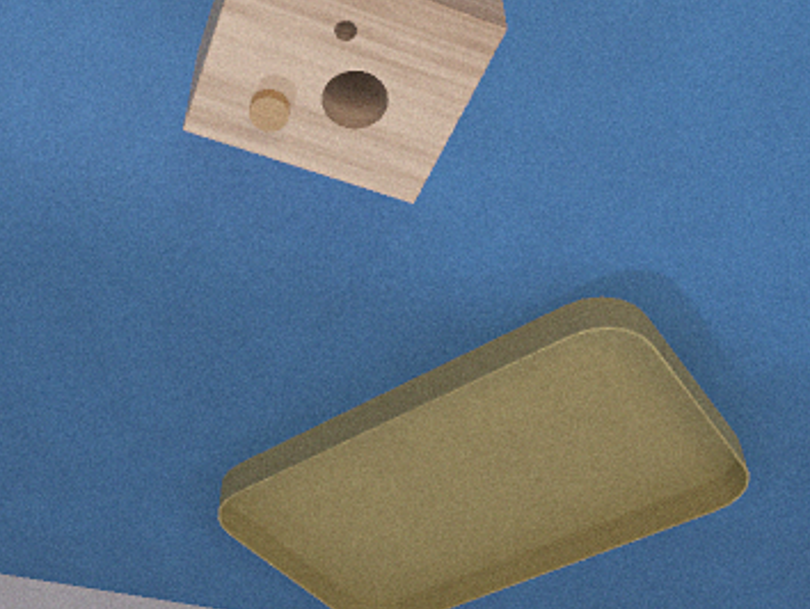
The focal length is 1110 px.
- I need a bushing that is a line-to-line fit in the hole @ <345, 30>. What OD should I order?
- 0.9 cm
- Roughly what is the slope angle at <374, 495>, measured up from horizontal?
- 0 deg
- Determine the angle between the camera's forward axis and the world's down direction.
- 43 deg
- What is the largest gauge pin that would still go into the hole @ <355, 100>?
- 2.7 cm
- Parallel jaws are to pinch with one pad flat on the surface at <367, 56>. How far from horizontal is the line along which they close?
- 90 deg
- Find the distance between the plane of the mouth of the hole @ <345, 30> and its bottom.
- 1.4 cm
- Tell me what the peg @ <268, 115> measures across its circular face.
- 1.6 cm
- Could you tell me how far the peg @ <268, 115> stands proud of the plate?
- 0.6 cm
